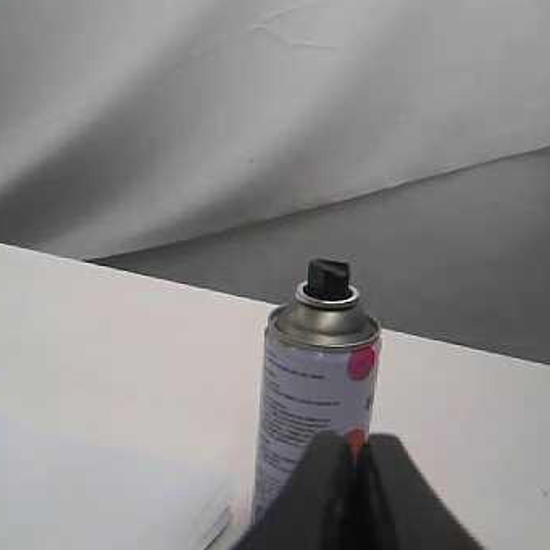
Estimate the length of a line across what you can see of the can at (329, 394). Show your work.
True span ≈ 5.7 cm
Edges: (262, 389), (373, 398)
Span in pixels = √((373 − 262)² + (398 − 389)²) = 111 px
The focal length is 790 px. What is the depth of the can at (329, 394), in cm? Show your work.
Distance = focal length × true span / span in pixels = 790 × 5.7 / 111 = 40.6 cm
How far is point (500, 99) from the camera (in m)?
0.899
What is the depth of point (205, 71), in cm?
98.3
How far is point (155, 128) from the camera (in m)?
1.025
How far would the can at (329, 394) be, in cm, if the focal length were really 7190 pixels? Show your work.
Distance = focal length × true span / span in pixels = 7190 × 5.7 / 111 = 369.2 cm
